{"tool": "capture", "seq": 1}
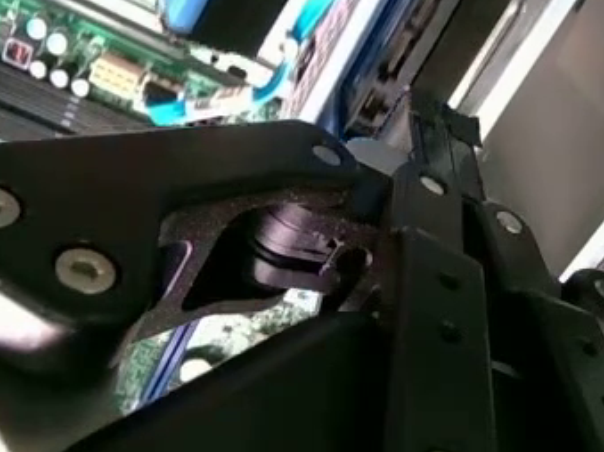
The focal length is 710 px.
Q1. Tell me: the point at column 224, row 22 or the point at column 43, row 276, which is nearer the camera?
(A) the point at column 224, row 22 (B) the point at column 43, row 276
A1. B

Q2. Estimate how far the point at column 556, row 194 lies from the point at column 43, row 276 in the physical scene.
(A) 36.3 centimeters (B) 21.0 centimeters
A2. B

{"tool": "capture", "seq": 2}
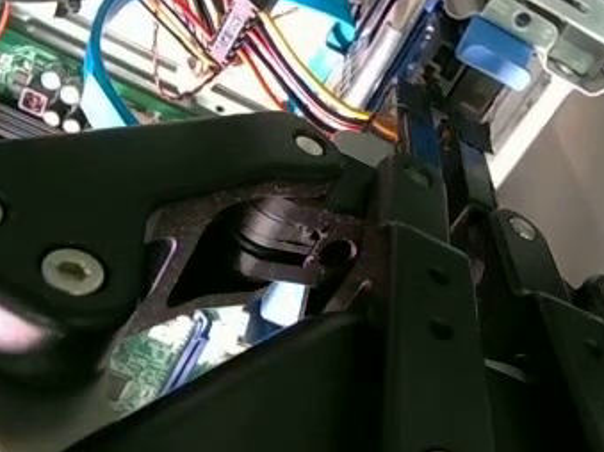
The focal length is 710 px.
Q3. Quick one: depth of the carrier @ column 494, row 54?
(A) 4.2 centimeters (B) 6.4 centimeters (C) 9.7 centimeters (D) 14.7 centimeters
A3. D

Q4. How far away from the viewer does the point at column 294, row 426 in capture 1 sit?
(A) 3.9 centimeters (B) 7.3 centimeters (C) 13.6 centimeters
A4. B

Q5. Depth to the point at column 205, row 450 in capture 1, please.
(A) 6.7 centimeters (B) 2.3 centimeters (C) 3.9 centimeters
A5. A

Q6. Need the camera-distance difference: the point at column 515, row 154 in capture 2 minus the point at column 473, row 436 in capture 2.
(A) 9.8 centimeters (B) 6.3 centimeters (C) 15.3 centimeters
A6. A

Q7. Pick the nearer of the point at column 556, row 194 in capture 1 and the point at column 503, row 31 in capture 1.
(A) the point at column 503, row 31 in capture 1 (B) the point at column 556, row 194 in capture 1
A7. A

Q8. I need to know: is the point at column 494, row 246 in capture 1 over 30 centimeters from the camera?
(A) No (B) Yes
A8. A

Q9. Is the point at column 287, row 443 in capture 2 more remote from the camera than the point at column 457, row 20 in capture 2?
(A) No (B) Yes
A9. A

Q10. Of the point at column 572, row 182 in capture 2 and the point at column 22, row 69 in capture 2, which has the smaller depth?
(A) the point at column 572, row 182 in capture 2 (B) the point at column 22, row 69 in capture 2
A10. A

